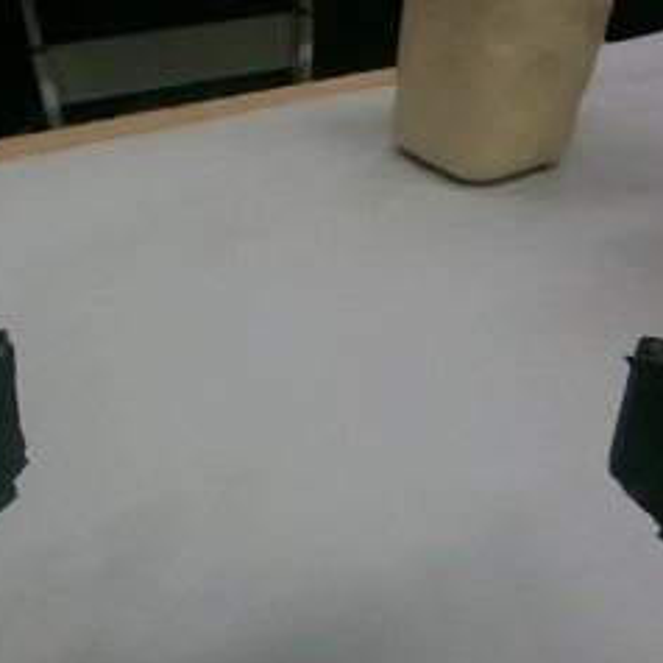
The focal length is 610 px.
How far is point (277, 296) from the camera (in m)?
0.256
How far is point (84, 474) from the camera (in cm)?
18.5
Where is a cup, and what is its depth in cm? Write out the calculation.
Pixel: (494, 76)
Opposite edges: (396, 91), (583, 91)
Size in pixels = 583 - 396 = 187 px
Actual size ≈ 9.6 cm
Depth = focal length × actual size / size in pixels = 610 × 9.6 / 187 = 31.3 cm
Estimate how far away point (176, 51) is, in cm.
166.5
